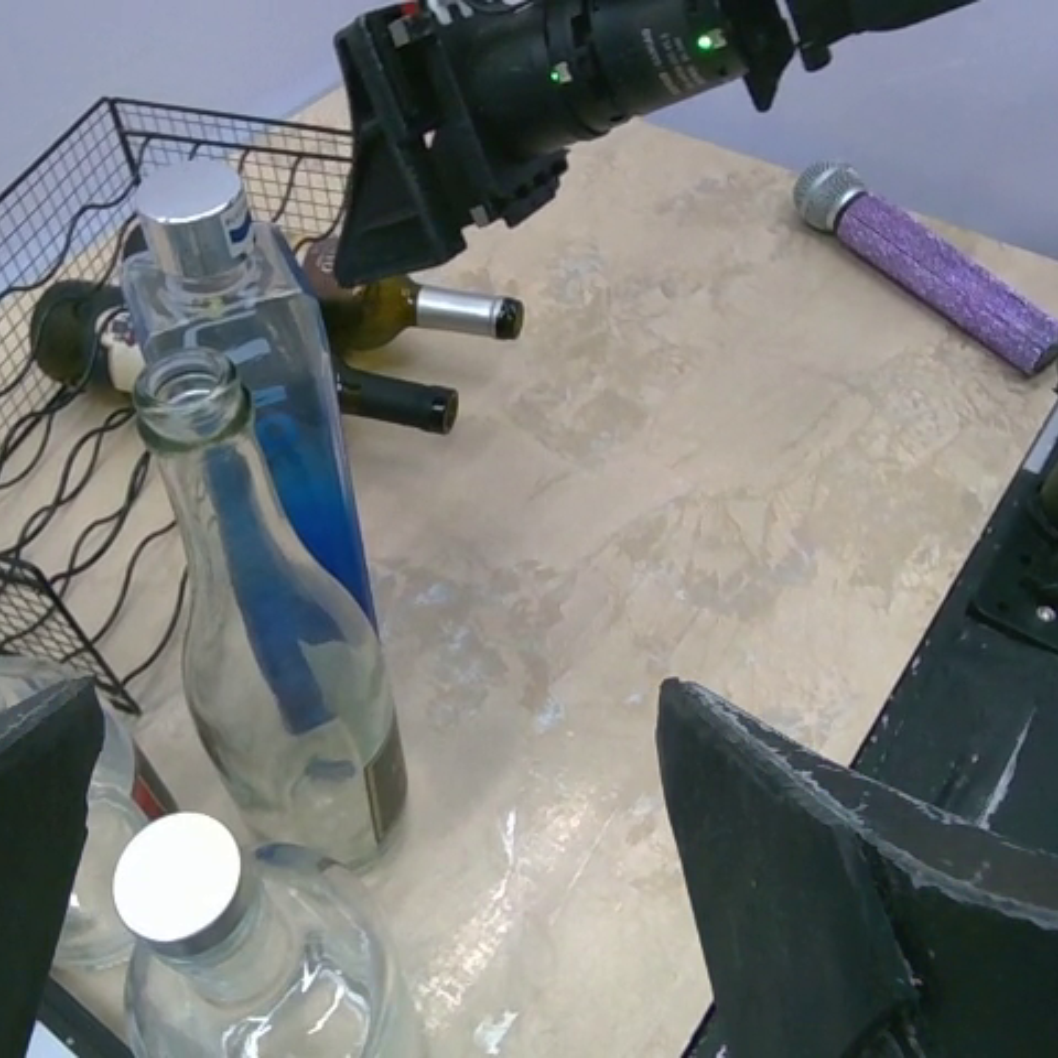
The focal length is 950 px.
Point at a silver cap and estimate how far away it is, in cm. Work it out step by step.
Pixel: (190, 199)
Endpoints: (181, 163), (208, 274)
Span in the image = sqrt((208 - 181)^2 + (274 - 163)^2) = 114 px
True span ≈ 3.7 cm
Depth = focal length * true span / span in the image = 950 * 3.7 / 114 = 30.8 cm
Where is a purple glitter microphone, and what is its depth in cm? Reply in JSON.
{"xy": [891, 241], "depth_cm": 70.3}
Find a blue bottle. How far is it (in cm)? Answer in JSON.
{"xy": [217, 292], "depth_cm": 30.3}
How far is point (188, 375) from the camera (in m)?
0.257
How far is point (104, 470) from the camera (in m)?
0.642
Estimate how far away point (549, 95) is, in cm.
37.3
